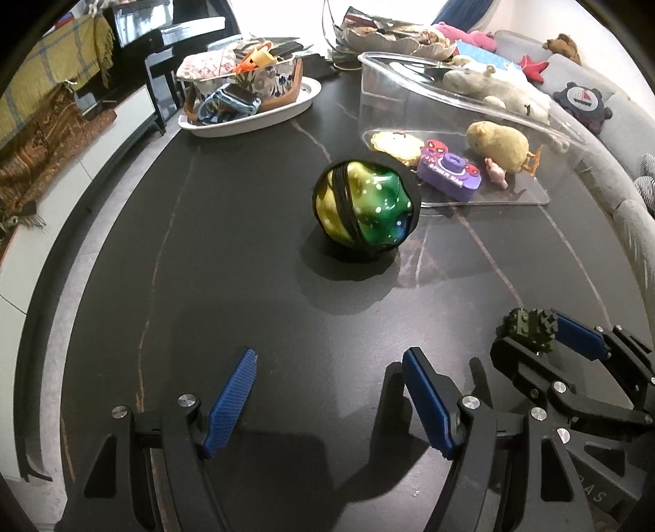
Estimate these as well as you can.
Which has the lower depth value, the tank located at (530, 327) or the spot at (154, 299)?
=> The nearer one is the tank located at (530, 327).
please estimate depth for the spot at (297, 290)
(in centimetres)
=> About 15.1 centimetres.
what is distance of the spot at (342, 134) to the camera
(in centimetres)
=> Approximately 24.2 centimetres.
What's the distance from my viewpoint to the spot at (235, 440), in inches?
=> Maybe 4.3 inches.
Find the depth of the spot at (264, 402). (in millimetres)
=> About 120 millimetres.
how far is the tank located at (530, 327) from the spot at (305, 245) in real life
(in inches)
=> Just about 6.0 inches.
